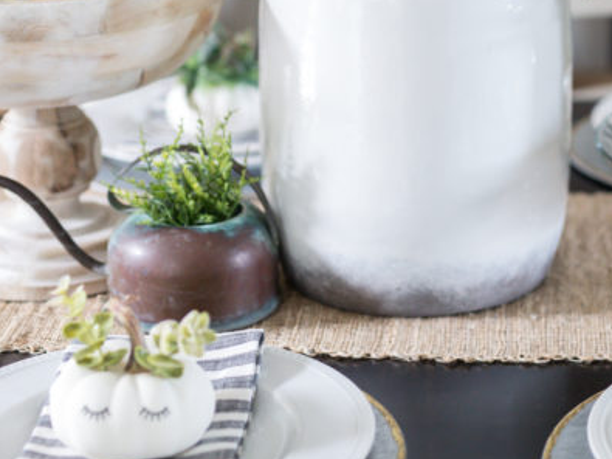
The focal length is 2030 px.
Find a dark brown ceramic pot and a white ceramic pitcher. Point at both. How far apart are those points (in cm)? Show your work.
Dark brown ceramic pot: at (195, 269), depth ≈ 135.0 cm
White ceramic pitcher: at (419, 69), depth ≈ 136.1 cm
Offset across the image ≈ 19.9 cm
Depth offset = 136.1 - 135.0 = 1.1 cm
Total distance = sqrt(offset across the image^2 + depth offset^2) = sqrt(19.9^2 + 1.1^2) = 19.9 cm
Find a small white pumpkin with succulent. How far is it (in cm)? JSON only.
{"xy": [130, 385], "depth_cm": 114.5}
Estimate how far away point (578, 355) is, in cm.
135.2
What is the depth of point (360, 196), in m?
1.38
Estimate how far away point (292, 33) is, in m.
1.39
